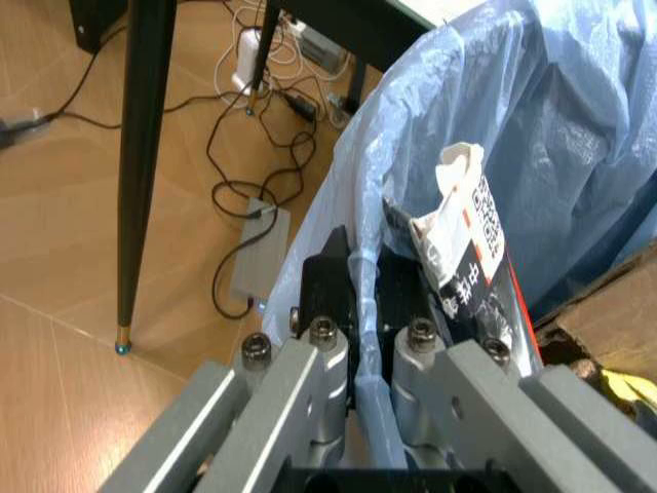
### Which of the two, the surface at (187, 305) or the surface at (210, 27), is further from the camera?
The surface at (210, 27), by depth.

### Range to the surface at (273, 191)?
About 1.14 m from the camera.

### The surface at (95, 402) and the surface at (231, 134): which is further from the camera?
The surface at (231, 134) lies farther out.

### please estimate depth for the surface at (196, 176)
1.05 m or so.

